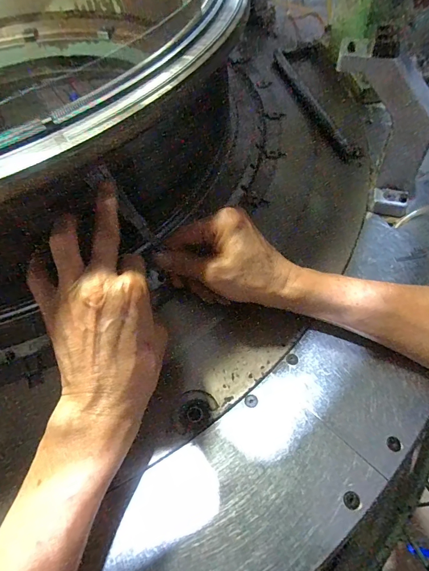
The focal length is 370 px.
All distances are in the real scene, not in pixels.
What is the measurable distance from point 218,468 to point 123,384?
0.10 metres

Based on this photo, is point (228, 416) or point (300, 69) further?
point (300, 69)

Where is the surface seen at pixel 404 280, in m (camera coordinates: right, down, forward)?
(0.192, -0.005, 0.369)

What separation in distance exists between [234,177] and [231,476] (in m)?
0.34

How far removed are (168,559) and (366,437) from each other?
172 mm

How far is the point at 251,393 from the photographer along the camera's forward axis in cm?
31.5

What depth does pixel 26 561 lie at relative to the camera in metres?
0.20

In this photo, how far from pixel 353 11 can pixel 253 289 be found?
1.527 ft

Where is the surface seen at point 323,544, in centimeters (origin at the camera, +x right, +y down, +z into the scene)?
(7.5, 18.0, 25.4)

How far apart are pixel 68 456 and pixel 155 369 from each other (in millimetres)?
77

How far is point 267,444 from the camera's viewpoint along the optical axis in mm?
292

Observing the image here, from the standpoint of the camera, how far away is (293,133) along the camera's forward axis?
1.665ft

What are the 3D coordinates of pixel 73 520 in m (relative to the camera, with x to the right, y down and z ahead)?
(-0.083, 0.138, 0.215)

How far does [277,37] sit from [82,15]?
36.5cm

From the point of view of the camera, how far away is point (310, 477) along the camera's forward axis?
0.915 feet

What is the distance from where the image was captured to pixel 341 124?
49.6 centimetres

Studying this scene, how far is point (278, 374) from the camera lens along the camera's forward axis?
12.74 inches

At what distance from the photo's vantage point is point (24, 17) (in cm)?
68.4

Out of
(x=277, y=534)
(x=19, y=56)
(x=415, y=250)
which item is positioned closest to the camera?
(x=277, y=534)

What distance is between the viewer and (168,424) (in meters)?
0.30

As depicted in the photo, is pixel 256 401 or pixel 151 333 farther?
pixel 256 401

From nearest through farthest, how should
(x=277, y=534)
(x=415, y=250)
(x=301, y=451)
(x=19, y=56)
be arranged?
(x=277, y=534), (x=301, y=451), (x=415, y=250), (x=19, y=56)

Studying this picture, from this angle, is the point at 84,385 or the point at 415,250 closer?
the point at 84,385
